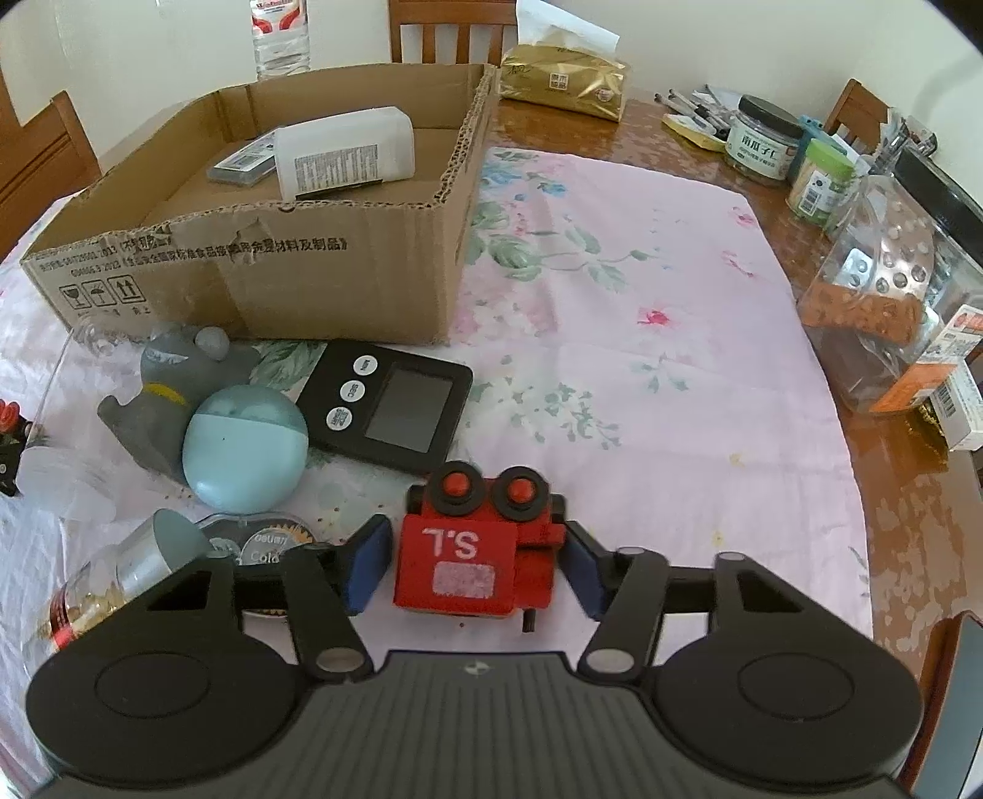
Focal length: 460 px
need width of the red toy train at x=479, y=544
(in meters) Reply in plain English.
I'd estimate 0.045m.
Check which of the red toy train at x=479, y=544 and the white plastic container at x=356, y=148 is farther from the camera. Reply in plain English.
That would be the white plastic container.
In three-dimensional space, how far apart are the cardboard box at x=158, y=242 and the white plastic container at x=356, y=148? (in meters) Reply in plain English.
Roughly 0.130m in a straight line.
